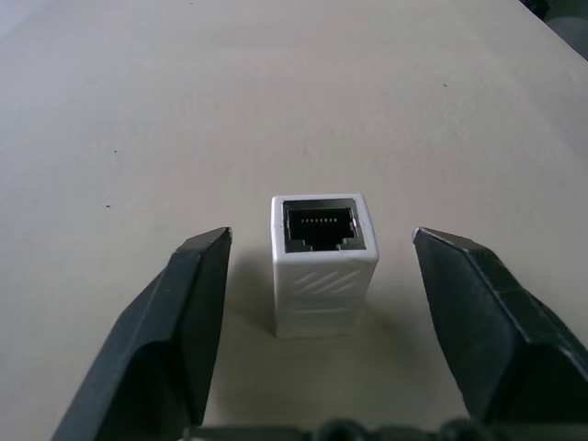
Checking: how far is pixel (186, 126) from my camera right now? Answer: 14.9 cm
What's the camera depth reading for pixel (44, 286)? Answer: 9.9 cm
Depth estimate for the white coupler, please. Answer: 7.7 cm
